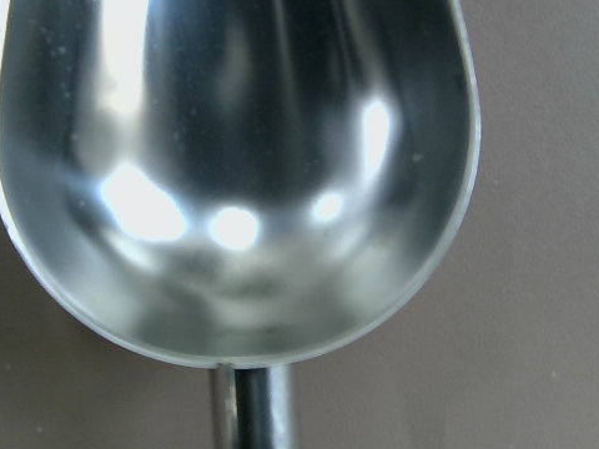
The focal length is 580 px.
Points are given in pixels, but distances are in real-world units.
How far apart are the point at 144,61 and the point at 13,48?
0.091ft

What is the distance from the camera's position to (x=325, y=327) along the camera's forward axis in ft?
0.427

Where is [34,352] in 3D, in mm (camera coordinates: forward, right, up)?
(158, -74, -36)

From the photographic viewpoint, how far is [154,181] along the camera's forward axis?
13.3cm

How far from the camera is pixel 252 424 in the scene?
5.28 inches

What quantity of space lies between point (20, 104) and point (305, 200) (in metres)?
0.068

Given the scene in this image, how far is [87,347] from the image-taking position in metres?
0.159

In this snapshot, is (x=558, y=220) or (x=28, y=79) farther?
(x=558, y=220)

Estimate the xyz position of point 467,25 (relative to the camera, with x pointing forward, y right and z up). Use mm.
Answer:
(154, 44, 53)

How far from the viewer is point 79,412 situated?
162mm

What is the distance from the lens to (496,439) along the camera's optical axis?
6.81 inches

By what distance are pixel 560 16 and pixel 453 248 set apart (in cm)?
6.8

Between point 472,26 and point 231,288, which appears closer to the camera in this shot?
point 231,288

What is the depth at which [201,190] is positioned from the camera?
0.137 m

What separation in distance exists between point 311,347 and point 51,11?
0.304ft

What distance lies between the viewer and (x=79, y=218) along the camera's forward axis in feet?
0.414

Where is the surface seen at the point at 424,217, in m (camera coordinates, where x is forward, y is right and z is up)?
(0.140, 0.030, 0.002)

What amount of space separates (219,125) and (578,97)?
0.319 ft

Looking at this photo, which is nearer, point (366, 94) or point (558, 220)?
point (366, 94)

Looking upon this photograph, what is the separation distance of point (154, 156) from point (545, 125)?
104mm

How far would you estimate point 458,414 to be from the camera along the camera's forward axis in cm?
17.1
